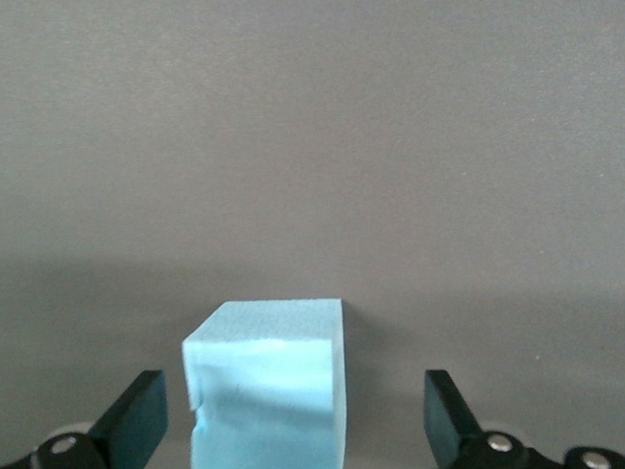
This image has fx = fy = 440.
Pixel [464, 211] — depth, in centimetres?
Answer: 20.9 centimetres.
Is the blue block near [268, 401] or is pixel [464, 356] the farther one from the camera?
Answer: Pixel [464, 356].
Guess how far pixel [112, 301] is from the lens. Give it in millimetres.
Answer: 227 millimetres.
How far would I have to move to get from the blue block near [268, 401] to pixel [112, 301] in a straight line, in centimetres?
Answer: 11.1 centimetres.
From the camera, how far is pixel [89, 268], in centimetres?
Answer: 22.5 centimetres.
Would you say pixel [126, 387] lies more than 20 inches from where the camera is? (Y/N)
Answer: N.
